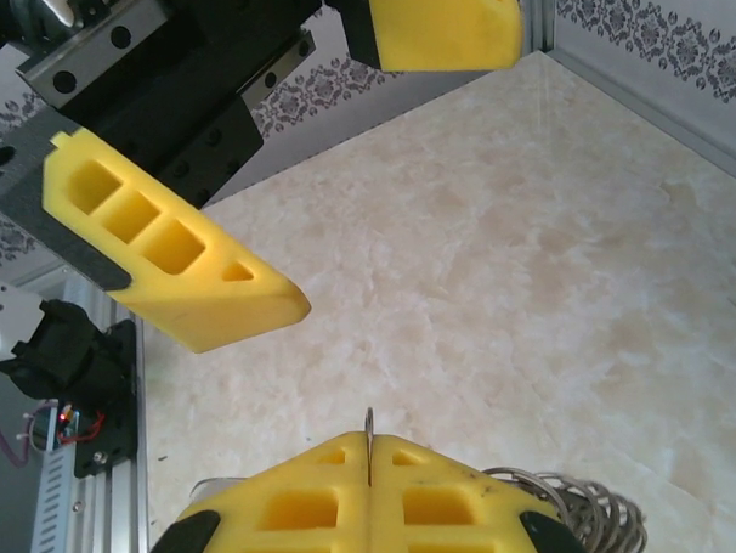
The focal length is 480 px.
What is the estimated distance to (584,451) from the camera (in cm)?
39.3

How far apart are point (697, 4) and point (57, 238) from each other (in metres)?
0.660

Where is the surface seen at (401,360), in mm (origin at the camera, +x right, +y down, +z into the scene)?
(34, 86, 494)

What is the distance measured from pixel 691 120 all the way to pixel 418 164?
343 mm

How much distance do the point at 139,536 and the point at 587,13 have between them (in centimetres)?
85.9

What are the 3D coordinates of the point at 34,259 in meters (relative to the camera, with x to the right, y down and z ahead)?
(-0.539, -0.027, 0.766)

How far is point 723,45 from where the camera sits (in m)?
0.509

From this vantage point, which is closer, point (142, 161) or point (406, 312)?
point (142, 161)

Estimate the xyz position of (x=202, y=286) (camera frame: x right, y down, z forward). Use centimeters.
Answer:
(-3.5, 0.2, 10.2)

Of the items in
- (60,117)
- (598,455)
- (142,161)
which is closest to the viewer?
(60,117)

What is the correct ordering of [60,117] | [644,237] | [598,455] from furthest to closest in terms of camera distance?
[644,237] > [598,455] > [60,117]

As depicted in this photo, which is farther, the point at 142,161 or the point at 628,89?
the point at 628,89

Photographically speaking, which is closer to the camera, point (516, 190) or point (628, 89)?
point (516, 190)

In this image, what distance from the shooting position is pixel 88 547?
1.527 ft

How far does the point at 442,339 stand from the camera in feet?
1.623

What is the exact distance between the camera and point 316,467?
0.250ft

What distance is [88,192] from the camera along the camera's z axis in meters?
0.108

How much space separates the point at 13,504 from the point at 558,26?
0.979m

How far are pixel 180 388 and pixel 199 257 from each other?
0.502 metres

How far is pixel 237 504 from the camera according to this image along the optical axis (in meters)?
0.065

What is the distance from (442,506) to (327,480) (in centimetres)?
1.8

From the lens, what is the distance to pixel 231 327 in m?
0.112

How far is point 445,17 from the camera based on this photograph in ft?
0.482
